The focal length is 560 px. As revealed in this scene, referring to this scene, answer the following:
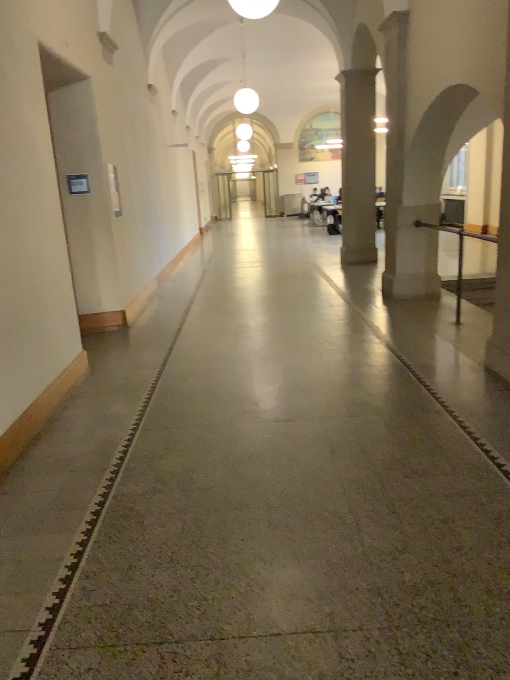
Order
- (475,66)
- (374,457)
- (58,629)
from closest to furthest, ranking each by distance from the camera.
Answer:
(58,629) < (374,457) < (475,66)

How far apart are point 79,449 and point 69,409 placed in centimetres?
72

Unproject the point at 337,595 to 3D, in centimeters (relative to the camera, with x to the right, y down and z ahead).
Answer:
(32, 99, 213)

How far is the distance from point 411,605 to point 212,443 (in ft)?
5.46

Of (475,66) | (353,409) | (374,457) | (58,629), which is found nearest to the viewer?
(58,629)

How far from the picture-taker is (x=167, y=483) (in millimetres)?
3014

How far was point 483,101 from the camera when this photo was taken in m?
4.57

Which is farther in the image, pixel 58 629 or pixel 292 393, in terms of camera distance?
pixel 292 393

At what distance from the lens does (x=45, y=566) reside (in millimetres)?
2391

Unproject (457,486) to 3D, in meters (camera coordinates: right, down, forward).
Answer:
(1.02, 0.77, 2.82)

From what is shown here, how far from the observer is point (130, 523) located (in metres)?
2.67

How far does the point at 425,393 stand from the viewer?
13.1 feet

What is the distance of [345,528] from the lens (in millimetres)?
2531

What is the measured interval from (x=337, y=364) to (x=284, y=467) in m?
1.79

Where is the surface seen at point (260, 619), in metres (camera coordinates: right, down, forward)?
(0.02, 1.03, 2.03)

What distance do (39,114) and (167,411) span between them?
7.66 feet

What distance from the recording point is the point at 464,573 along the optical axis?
2.20 m

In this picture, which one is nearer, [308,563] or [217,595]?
[217,595]

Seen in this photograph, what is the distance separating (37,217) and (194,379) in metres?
1.70

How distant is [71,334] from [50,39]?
237 cm

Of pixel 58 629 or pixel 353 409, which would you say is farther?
pixel 353 409

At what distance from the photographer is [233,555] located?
94.3 inches

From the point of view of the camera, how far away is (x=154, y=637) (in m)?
1.97
